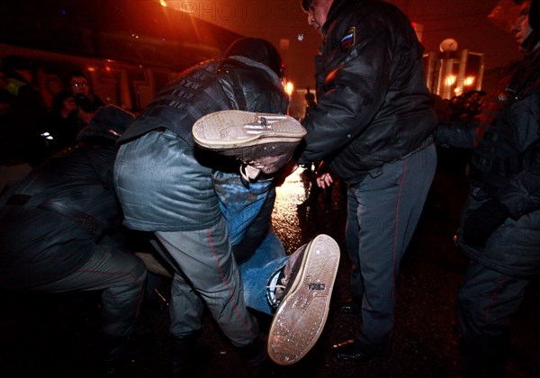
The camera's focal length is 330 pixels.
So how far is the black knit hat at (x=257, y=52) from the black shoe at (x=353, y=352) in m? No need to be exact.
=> 1.4 m
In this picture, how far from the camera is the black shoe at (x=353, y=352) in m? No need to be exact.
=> 1.6 m
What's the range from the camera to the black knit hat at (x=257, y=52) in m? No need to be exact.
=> 1.3 m
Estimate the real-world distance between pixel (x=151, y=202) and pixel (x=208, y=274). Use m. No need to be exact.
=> 0.3 m
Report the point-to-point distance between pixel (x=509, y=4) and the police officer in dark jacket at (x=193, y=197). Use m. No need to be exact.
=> 1.5 m
